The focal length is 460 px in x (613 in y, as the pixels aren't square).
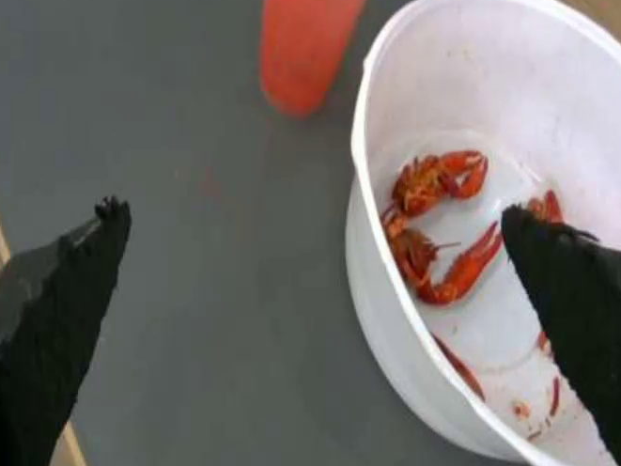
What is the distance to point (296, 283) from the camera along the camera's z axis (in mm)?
303

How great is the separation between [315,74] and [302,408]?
166 mm

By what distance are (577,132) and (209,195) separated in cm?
26.8

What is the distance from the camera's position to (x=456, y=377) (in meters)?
0.21

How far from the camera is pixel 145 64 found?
333 millimetres

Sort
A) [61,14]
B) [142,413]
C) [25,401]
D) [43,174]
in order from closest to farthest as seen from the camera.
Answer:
1. [25,401]
2. [142,413]
3. [43,174]
4. [61,14]

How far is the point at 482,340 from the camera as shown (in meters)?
0.32

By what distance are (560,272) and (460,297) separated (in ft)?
0.70

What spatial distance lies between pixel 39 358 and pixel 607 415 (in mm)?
112

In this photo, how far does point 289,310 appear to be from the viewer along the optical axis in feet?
0.97

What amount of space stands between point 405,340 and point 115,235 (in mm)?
158

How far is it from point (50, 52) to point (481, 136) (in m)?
0.33

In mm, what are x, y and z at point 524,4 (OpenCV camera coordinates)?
(142, -115, 309)

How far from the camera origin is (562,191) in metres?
0.36

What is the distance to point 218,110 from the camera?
0.33m

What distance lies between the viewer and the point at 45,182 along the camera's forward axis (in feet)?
0.94

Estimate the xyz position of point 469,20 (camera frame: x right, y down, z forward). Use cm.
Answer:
(10.6, -10.8, 31.2)

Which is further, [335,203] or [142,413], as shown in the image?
[335,203]

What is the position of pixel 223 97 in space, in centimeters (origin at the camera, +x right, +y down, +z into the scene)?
(-6.6, -7.7, 33.8)

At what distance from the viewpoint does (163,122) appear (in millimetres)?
320

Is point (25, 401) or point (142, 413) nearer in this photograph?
point (25, 401)

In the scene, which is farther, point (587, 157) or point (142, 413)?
point (587, 157)

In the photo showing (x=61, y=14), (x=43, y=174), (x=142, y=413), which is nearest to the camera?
(x=142, y=413)
